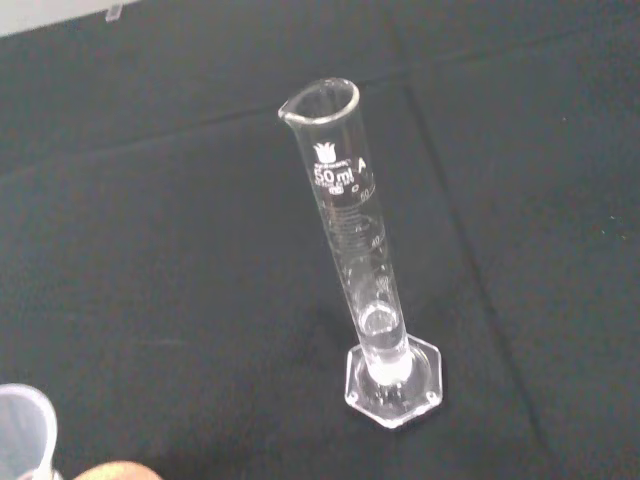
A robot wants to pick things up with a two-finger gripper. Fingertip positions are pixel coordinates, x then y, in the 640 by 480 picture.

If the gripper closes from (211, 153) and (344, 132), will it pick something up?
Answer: No

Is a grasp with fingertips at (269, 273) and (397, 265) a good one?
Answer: No

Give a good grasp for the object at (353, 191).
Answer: [[275, 194], [402, 159]]

